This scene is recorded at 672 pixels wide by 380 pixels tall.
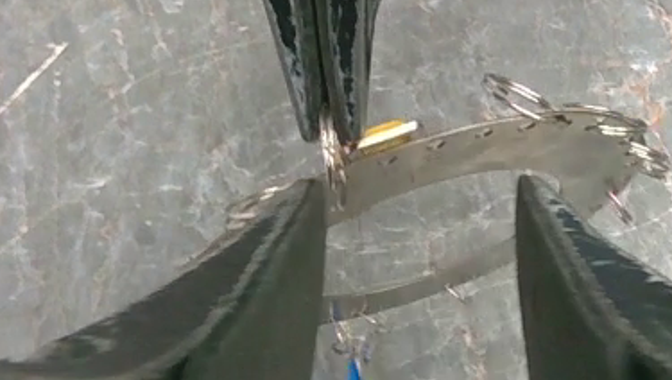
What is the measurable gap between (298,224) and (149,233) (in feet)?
0.978

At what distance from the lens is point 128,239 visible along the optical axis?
0.409m

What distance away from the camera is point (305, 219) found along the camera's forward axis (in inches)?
5.08

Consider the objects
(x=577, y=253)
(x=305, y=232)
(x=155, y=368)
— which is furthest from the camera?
(x=305, y=232)

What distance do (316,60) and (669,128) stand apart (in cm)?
26.5

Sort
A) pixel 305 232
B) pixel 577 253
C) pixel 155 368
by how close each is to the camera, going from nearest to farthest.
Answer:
1. pixel 155 368
2. pixel 577 253
3. pixel 305 232

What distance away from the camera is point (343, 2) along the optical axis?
0.462 feet

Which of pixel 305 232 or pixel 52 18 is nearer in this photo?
pixel 305 232

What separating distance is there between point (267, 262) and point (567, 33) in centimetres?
33.0

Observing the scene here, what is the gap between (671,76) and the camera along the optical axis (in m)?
0.370

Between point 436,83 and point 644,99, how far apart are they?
0.348ft

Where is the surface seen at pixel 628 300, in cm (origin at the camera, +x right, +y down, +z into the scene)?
(3.3, 1.3, 8.7)

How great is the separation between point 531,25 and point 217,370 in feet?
1.175

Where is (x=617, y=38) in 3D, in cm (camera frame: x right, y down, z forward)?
(14.7, -7.9, 38.5)

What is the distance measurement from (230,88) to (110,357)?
0.365 metres

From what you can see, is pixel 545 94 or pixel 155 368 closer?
pixel 155 368

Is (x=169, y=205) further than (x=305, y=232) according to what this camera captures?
Yes

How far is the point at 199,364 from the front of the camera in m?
0.074

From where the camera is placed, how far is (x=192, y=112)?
0.431 metres

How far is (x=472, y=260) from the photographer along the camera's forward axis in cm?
35.9

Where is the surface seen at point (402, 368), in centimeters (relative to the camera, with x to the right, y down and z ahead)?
(3.0, 7.7, 34.9)

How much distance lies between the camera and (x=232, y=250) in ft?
0.364

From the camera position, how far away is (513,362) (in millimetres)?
337
